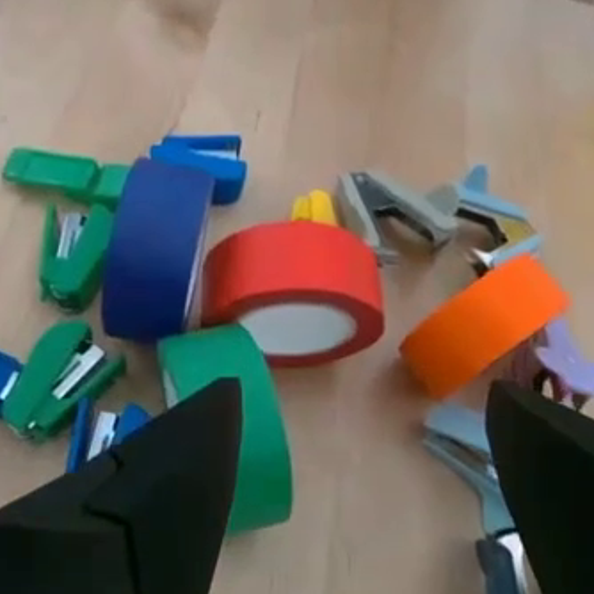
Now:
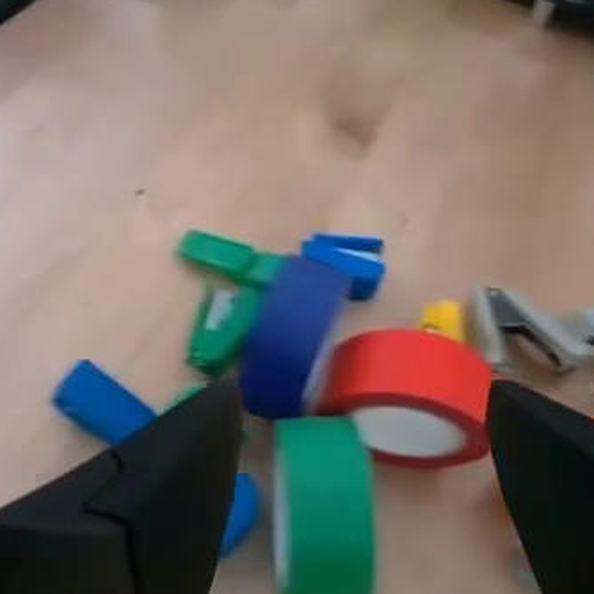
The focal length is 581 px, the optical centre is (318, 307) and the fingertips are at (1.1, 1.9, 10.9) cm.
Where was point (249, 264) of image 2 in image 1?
[94, 179]
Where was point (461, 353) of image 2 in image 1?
[342, 239]
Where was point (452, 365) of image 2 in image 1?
[334, 253]
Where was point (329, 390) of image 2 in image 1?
[209, 299]
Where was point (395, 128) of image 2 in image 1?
[231, 15]
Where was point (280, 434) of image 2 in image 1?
[164, 356]
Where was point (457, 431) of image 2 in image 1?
[349, 319]
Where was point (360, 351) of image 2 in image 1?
[236, 253]
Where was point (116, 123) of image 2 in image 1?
out of view
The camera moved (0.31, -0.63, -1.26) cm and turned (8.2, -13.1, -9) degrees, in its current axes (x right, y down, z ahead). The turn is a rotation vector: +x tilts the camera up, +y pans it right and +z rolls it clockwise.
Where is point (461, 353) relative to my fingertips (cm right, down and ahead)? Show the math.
Match in image 1: (342, 239)
Lens distortion: small
Corrected for the turn = (342, 239) rotated by (-8.2, 13.1, 9) degrees = (482, 337)
Disparity in x = 482 − 461 = 21 px
Pixels from centre = 482 − 318 = 164 px
Depth = (focal length × move right − pixels from centre × move ahead) ÷ disparity = (581 × 0.31 − 164 × (-1.26)) ÷ 21 = (180.11 − (-206.64)) ÷ 21 = 386.75 ÷ 21 = 18.4 cm
Right of the camera = (x − centre x) × depth ÷ focal length = (461 − 318) × 18.4 ÷ 581 = 4.5 cm
Down from the camera = (y − centre y) × depth ÷ focal length = (353 − 307) × 18.4 ÷ 581 = 1.5 cm
From the fingertips = (right, down, depth) − fingertips = (4.5, 1.5, 18.4) − (1.1, 1.9, 10.9) = (3.4, -0.4, 7.5) cm
Between the fingers? no
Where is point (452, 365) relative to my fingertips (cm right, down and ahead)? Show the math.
Match in image 1: (334, 253)
Lens distortion: small
Corrected for the turn = (334, 253) rotated by (-8.2, 13.1, 9) degrees = (472, 350)
Disparity in x = 472 − 452 = 20 px
Pixels from centre = 472 − 318 = 154 px
Depth = (focal length × move right − pixels from centre × move ahead) ÷ disparity = (581 × 0.31 − 154 × (-1.26)) ÷ 20 = (180.11 − (-194.04)) ÷ 20 = 374.15 ÷ 20 = 18.7 cm
Right of the camera = (x − centre x) × depth ÷ focal length = (452 − 318) × 18.7 ÷ 581 = 4.3 cm
Down from the camera = (y − centre y) × depth ÷ focal length = (365 − 307) × 18.7 ÷ 581 = 1.9 cm
From the fingertips = (right, down, depth) − fingertips = (4.3, 1.9, 18.7) − (1.1, 1.9, 10.9) = (3.2, 0.0, 7.8) cm
Between the fingers? no
